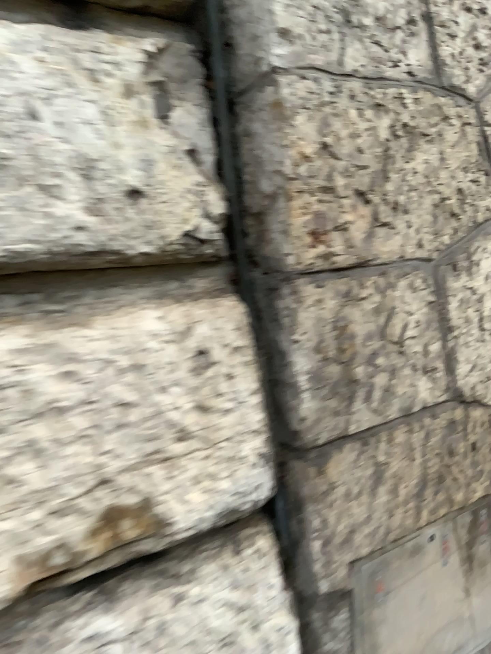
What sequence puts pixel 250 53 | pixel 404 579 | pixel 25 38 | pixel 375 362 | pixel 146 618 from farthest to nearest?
1. pixel 404 579
2. pixel 375 362
3. pixel 250 53
4. pixel 146 618
5. pixel 25 38

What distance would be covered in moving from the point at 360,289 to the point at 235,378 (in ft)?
0.92

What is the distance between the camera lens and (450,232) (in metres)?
1.10

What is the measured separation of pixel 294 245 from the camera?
2.97ft

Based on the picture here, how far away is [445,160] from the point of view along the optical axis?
3.54ft

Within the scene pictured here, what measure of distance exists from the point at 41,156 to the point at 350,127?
51cm

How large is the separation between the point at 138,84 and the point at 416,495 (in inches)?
36.4

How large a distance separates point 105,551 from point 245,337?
0.39 m

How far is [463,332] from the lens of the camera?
1.14 metres

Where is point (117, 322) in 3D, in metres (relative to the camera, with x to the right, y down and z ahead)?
(-0.19, 0.00, 0.81)

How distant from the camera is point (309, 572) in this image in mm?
962

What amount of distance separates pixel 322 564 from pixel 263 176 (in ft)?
2.25

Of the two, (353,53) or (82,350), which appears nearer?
(82,350)

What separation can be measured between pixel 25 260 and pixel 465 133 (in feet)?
2.87

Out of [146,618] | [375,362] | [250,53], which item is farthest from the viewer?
[375,362]

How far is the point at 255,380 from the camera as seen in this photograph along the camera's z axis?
0.94 m

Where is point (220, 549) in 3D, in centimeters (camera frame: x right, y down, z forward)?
(-4, 39, 94)

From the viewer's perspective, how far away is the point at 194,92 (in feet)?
3.14

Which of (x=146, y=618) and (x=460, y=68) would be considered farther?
(x=460, y=68)

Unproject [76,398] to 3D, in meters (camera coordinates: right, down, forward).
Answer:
(-0.23, 0.11, 0.76)

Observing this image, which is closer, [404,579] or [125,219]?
[125,219]

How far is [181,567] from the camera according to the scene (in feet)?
2.94

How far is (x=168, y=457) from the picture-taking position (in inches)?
33.0
